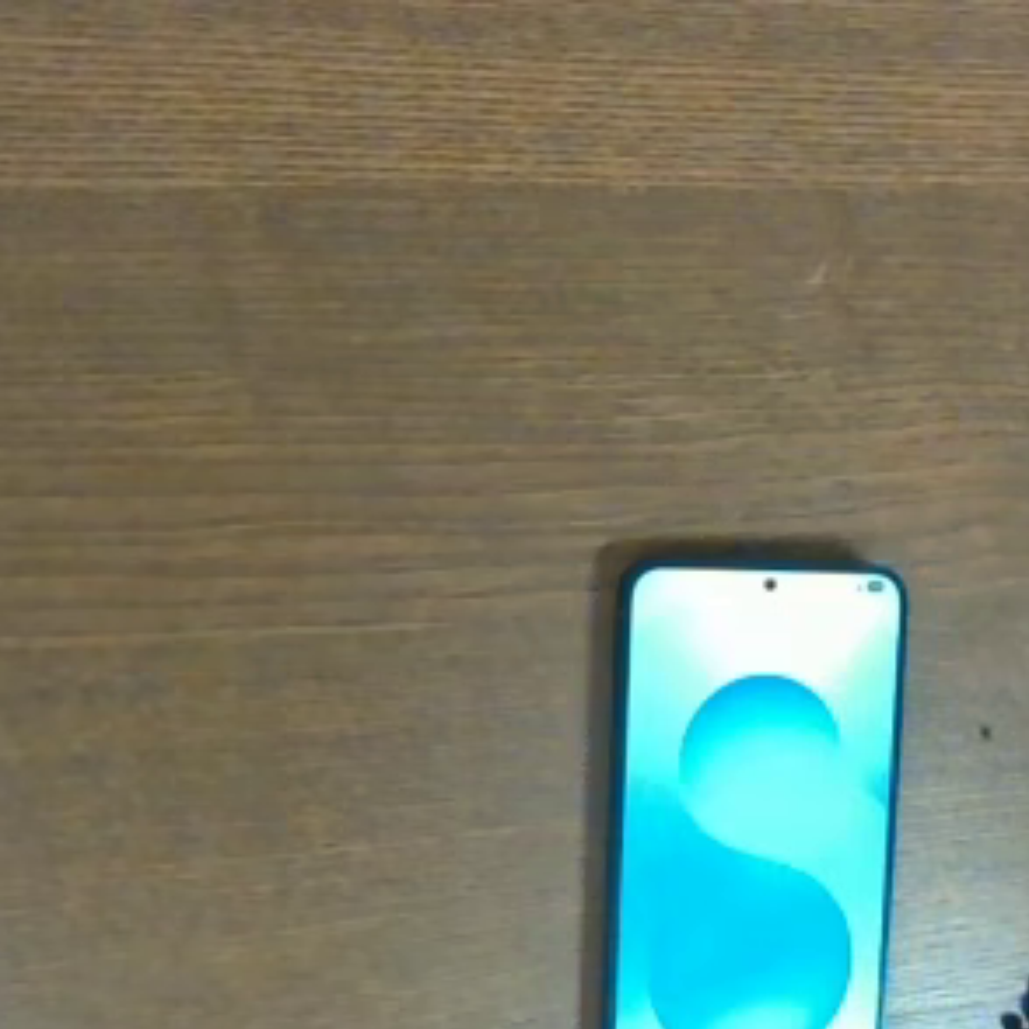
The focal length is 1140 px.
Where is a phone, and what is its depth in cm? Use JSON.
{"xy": [764, 645], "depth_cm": 28.7}
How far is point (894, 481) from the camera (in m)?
0.30
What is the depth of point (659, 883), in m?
0.29
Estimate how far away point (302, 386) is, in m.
0.27
